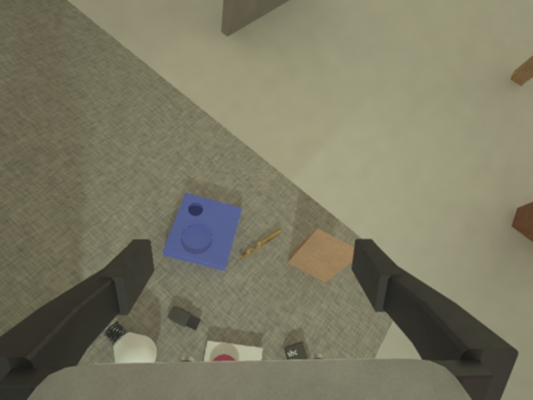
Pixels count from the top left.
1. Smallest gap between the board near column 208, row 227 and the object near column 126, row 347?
0.08 meters
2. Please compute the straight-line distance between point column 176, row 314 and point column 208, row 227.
0.10 meters
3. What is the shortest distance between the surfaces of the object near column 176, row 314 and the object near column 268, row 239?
0.08 meters
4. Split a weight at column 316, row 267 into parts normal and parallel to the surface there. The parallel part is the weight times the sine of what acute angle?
78°
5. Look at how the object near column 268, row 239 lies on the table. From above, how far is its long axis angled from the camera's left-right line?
38°
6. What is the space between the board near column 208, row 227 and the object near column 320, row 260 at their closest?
0.07 meters
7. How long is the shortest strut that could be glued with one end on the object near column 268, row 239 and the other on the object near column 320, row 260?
0.03 meters
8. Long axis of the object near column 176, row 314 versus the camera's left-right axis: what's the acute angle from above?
23°
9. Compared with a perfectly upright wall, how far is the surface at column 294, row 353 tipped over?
90°
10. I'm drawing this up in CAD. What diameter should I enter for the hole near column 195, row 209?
0.02 meters
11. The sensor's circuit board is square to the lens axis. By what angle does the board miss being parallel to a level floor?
28°
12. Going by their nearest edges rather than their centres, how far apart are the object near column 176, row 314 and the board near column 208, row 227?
0.05 meters
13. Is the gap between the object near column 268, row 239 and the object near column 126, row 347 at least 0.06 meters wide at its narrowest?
yep
